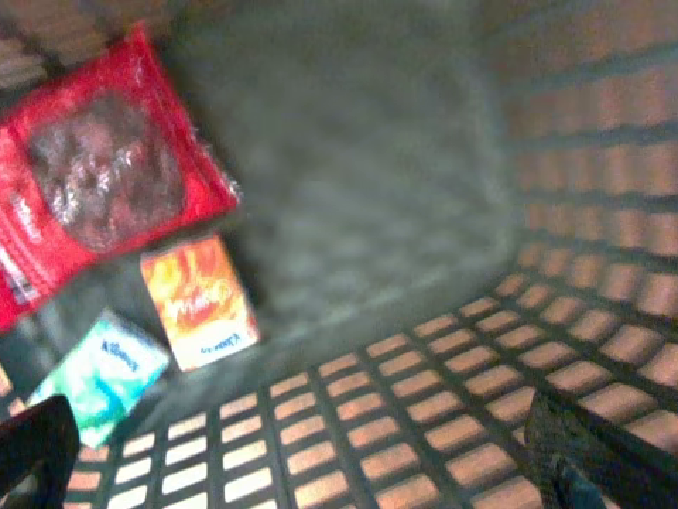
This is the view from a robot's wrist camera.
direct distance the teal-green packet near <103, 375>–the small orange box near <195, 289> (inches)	3.1
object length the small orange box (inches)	3.0
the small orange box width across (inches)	2.1
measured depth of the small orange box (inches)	11.5
